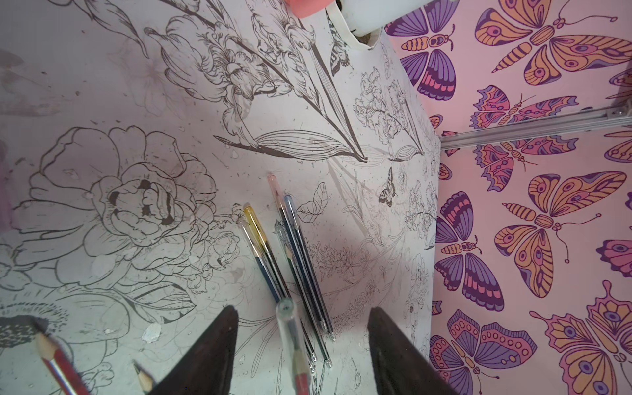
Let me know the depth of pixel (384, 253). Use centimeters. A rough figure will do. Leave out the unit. 43
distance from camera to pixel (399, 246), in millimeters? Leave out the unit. 482
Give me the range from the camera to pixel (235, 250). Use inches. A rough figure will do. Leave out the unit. 8
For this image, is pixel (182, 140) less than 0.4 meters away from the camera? Yep.
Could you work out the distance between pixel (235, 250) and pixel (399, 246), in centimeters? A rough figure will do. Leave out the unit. 39
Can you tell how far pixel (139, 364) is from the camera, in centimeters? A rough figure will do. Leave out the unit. 15
